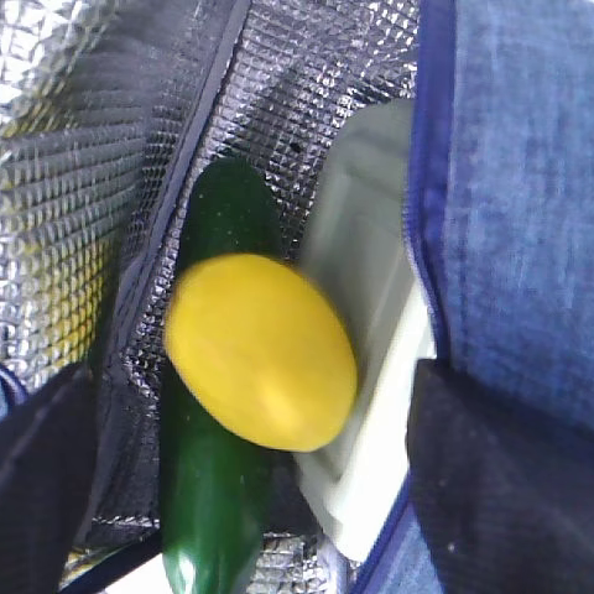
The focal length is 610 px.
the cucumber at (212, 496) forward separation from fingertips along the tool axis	41 mm
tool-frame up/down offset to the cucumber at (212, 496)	64 mm down
